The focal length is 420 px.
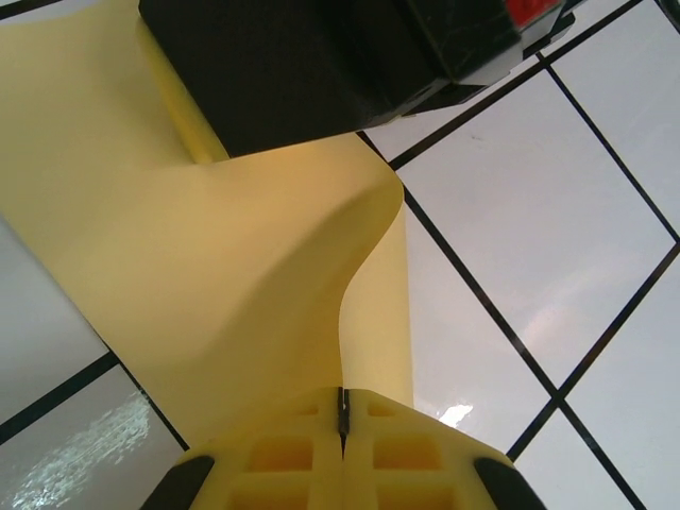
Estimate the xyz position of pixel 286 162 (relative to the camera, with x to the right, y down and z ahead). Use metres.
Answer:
(-0.017, -0.031, 0.136)

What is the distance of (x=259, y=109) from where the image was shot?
8.4 centimetres

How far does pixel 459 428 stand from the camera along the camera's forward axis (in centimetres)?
13.3

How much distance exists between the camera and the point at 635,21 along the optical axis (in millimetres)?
212

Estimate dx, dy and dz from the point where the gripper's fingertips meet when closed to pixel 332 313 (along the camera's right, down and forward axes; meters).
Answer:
(-0.003, -0.017, 0.034)

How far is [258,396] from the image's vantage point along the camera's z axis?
117 mm

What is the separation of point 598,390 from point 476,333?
5.5cm

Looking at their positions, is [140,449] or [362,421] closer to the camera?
[362,421]

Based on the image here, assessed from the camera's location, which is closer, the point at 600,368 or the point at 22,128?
the point at 22,128

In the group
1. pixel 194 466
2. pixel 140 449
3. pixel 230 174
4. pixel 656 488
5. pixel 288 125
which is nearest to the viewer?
pixel 194 466

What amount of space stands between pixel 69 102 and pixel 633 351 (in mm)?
213

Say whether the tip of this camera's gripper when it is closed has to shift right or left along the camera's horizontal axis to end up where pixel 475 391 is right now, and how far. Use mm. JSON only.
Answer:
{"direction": "right", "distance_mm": 44}

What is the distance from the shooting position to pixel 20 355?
0.103m

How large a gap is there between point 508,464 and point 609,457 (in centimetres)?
11.8

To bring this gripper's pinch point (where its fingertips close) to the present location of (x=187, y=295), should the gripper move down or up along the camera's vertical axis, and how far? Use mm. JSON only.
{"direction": "up", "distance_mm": 23}

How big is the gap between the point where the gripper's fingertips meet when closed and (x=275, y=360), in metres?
0.033

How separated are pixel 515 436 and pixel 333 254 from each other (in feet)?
0.281

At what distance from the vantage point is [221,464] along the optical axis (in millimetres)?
62

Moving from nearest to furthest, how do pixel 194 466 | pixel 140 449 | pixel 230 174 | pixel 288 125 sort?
pixel 194 466, pixel 288 125, pixel 140 449, pixel 230 174

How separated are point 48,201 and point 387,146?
105 mm

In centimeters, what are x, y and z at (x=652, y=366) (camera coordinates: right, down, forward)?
(12.4, 4.3, 16.4)

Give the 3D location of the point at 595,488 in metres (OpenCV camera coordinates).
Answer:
(0.089, 0.079, 0.143)

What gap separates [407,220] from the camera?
145 millimetres

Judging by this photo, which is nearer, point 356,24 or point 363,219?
point 356,24

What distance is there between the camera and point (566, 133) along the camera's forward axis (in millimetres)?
179

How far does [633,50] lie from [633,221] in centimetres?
9.4

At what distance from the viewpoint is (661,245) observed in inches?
7.11
